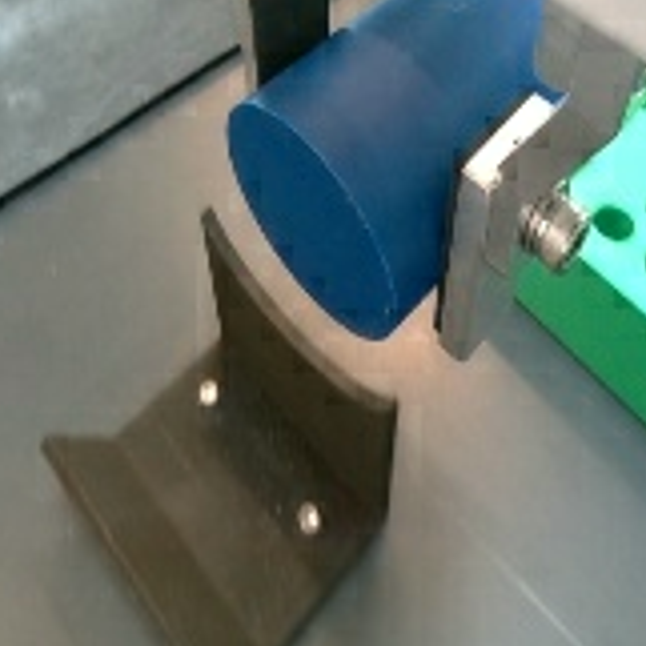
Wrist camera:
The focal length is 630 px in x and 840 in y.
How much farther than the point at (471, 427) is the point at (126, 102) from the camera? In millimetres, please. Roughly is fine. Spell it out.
one hundred twenty-three millimetres
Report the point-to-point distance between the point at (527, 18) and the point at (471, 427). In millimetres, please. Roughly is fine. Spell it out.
two hundred ten millimetres
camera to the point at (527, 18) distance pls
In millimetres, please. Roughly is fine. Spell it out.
one hundred thirty-eight millimetres
